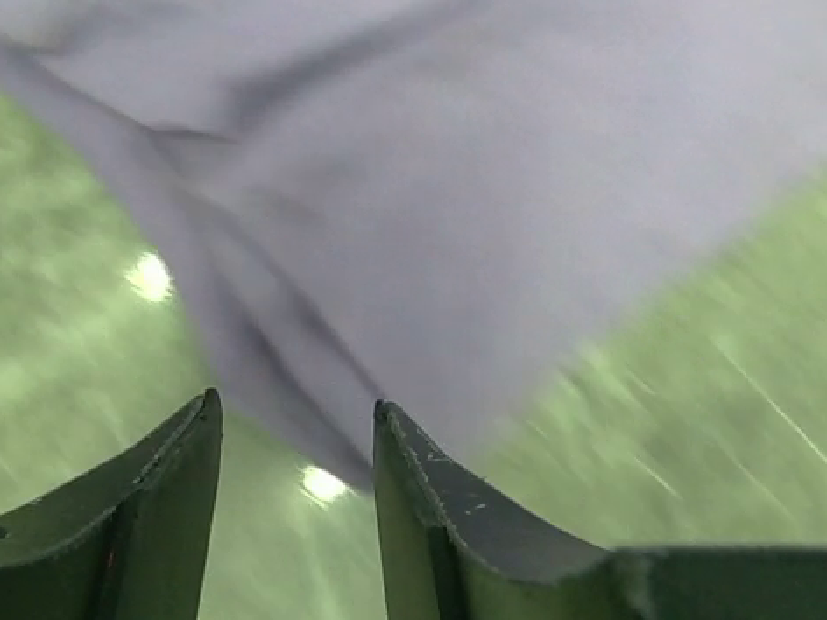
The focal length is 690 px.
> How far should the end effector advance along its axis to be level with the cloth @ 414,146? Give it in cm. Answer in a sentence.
The approach-axis offset between the TCP and the cloth @ 414,146 is 10.5 centimetres.
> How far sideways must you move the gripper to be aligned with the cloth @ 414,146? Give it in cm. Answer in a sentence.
The off-center distance of the cloth @ 414,146 from the gripper centerline is 3.4 centimetres to the right.
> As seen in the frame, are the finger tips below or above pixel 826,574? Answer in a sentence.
The finger tips appear above pixel 826,574 in the frame.
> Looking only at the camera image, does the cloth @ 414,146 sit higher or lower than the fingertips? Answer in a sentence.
In the camera image, the cloth @ 414,146 appears higher than the fingertips.
